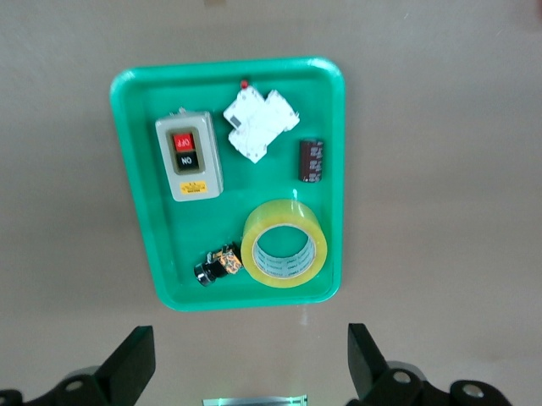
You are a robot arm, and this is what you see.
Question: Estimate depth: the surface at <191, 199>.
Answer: Around 39.1 centimeters.

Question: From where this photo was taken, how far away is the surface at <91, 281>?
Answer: I'd say 49.1 centimeters.

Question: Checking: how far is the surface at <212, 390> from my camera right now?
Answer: 59.0 centimeters.

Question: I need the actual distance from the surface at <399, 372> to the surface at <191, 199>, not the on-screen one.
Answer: Straight line: 32.3 centimeters.

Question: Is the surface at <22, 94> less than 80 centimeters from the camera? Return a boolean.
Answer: true

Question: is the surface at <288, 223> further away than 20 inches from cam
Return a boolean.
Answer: false

